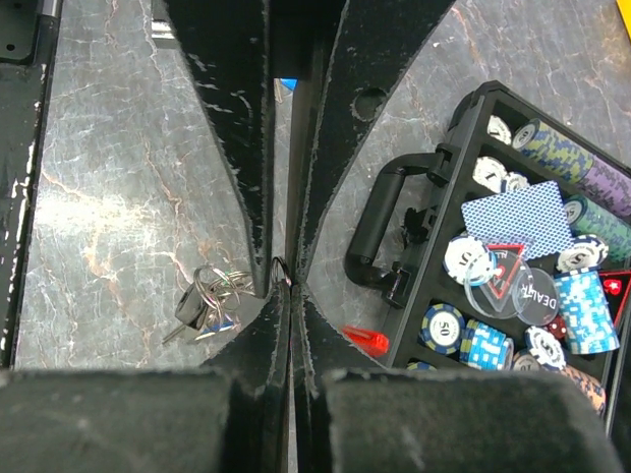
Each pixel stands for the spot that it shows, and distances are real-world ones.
Question: Determine the distance from point (385, 299) to point (222, 55). A rough figure will do.
Answer: Around 30cm.

Question: What is the true 3D distance from point (449, 214) to point (463, 127)? A rough figure will do.
Answer: Around 10cm.

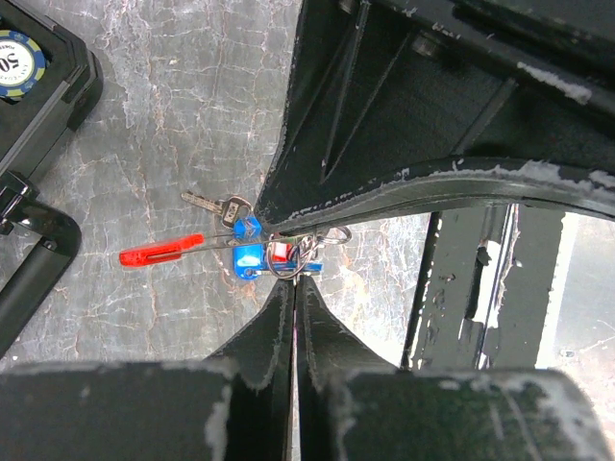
Question: Determine the distance from point (116, 193) to point (35, 324). A rough figure will do.
Answer: Around 11cm.

Question: What is the true 3D distance from point (599, 399) to point (477, 252)? A rough figure will do.
Answer: Around 18cm.

